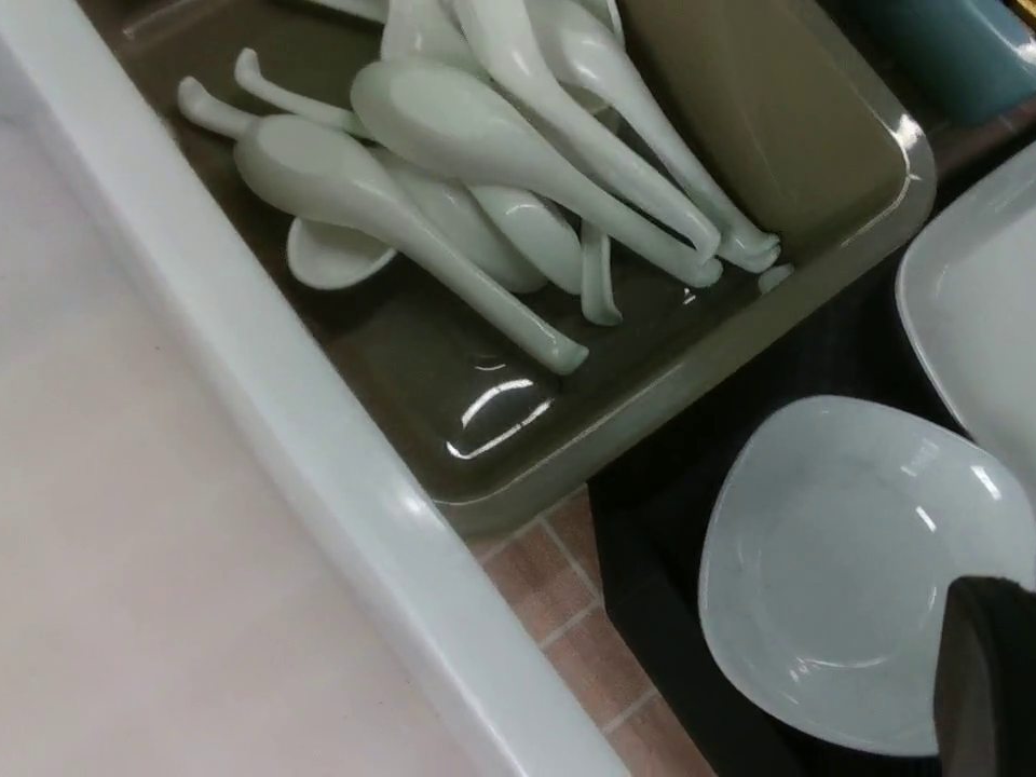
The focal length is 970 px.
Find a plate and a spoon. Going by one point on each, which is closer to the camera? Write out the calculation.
Plate: at (872, 508), depth ≈ 39.1 cm
Spoon: at (431, 111), depth ≈ 35.4 cm
Comparison: 35.4 < 39.1
Closer: spoon
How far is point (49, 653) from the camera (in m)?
0.32
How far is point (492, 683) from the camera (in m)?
0.21
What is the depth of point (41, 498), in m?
0.33
